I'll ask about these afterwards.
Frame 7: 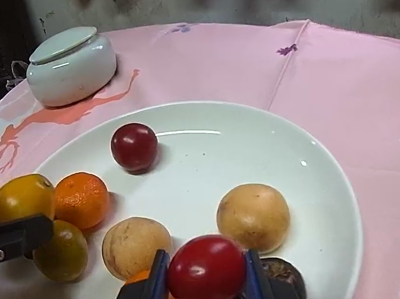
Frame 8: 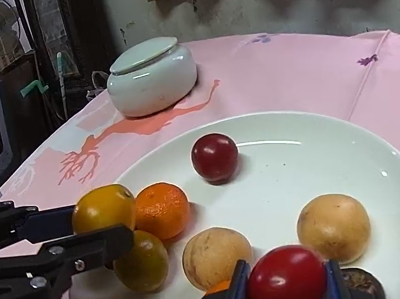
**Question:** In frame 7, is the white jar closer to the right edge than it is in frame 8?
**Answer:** No

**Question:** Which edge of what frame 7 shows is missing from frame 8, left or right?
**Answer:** Right

